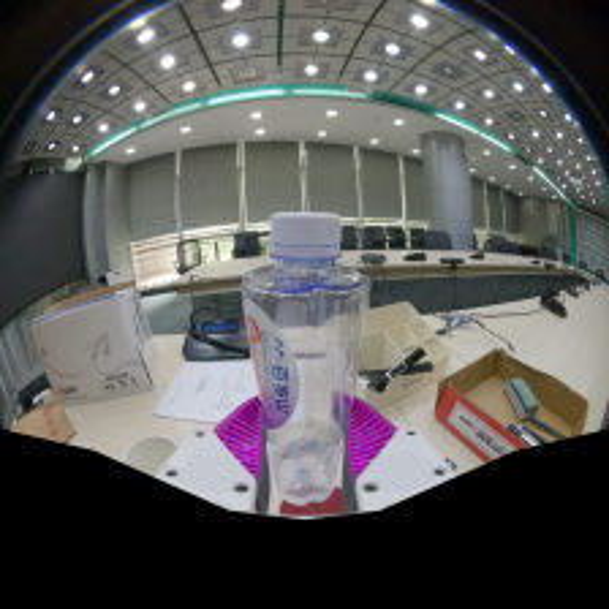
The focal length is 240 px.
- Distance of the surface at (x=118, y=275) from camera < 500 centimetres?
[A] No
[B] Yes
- B
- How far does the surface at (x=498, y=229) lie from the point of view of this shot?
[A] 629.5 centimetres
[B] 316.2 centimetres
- A
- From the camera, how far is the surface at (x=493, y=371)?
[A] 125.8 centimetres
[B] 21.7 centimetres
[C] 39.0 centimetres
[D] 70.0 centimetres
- C
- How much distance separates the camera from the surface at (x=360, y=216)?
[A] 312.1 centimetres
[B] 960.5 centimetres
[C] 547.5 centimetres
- C
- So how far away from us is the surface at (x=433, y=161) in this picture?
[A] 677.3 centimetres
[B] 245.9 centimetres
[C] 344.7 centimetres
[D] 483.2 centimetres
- C
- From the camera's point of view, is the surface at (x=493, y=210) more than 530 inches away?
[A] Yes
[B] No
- B
